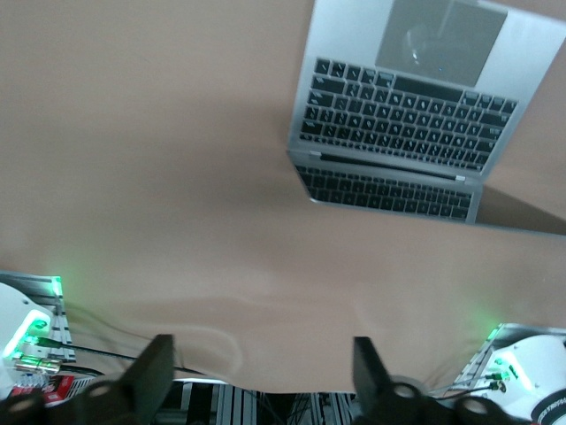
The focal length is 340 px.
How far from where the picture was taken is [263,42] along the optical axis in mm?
391

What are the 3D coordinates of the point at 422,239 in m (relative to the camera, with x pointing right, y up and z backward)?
(0.224, -0.038, -0.560)

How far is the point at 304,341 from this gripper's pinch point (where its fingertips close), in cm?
54.0

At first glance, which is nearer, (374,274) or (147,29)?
(147,29)

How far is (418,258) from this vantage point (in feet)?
1.91

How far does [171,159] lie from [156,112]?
0.209ft

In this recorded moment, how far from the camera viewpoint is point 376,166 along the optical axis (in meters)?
0.48

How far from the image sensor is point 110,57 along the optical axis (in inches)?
15.23

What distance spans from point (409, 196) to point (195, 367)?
0.53 metres

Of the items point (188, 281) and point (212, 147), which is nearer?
point (212, 147)

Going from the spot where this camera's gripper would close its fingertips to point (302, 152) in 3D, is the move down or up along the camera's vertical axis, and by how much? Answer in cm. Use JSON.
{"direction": "up", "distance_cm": 14.8}

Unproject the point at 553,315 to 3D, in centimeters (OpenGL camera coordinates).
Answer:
(54.5, -20.2, -69.3)

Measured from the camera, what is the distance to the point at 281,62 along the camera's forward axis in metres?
0.40

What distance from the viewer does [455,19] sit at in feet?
1.28

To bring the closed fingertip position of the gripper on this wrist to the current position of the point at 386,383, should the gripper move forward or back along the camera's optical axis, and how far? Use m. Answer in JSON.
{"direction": "back", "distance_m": 0.050}

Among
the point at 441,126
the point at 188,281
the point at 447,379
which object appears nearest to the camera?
the point at 441,126

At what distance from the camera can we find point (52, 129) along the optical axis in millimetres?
423

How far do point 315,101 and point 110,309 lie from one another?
48.4 centimetres

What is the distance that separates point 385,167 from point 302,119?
13.7cm

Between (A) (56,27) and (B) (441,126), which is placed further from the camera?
(B) (441,126)

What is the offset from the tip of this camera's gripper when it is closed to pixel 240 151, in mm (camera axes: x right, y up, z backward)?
(-49, 148, -294)

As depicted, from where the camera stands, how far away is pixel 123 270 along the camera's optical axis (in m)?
0.55

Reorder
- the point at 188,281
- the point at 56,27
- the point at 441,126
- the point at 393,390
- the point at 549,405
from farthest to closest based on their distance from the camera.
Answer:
the point at 549,405 > the point at 188,281 > the point at 441,126 > the point at 56,27 > the point at 393,390

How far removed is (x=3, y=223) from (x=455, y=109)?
64.6cm

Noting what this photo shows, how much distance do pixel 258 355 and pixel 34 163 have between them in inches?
19.75

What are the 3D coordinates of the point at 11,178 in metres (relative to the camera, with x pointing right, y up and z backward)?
(-0.366, 0.051, -0.452)

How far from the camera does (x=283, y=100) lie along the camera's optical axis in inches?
16.82
